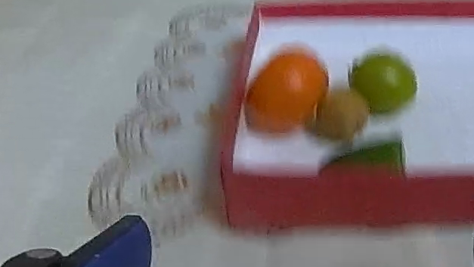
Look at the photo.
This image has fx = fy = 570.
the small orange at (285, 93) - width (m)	0.034
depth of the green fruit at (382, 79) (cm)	29.5
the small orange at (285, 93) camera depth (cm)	27.4
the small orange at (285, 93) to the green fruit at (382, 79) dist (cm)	5.4
